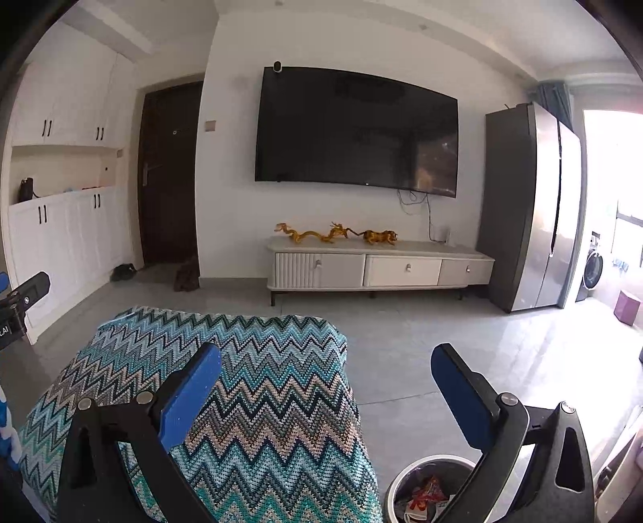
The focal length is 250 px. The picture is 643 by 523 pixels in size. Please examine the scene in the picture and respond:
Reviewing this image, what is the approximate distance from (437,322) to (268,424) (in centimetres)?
148.5

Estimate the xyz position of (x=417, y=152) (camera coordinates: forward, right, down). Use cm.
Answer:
(165.2, 69.7, -93.2)

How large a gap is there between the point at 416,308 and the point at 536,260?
113.1 cm

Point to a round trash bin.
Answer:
(426, 489)

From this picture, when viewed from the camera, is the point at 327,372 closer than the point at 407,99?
Yes

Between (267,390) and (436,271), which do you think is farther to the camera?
(436,271)

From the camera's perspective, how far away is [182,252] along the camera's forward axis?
2.326m

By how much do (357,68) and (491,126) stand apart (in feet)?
4.289

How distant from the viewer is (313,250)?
156.2 centimetres

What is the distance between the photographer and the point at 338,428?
12.29 inches

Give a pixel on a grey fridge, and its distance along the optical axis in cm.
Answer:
(531, 209), 134.0 cm

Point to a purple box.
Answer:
[627,307]

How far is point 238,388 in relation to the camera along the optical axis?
0.374m

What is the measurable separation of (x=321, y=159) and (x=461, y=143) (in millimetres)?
1260

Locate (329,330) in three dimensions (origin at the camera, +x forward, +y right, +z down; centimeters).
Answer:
(57.0, 0.7, 13.2)

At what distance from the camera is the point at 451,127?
1.590m

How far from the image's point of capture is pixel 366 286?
5.578ft

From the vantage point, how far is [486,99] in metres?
1.544

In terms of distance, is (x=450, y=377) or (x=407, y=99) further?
(x=407, y=99)

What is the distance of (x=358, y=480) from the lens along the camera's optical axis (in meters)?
0.228
